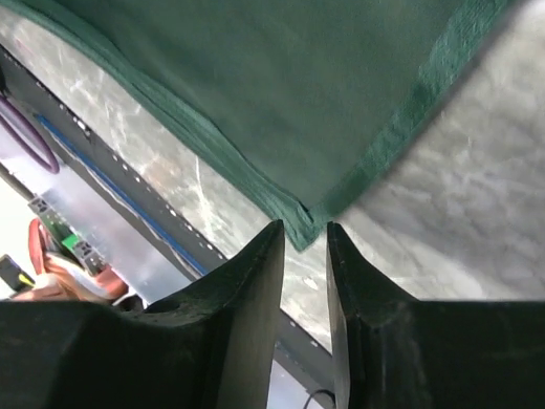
Question: How far forward, along the gripper's axis, is the cloth at <295, 55> from the tips of the jaws?
Answer: around 28 millimeters

Question: lateral delta fingertips to the cloth at <295, 55>
Answer: 2 millimeters to the left

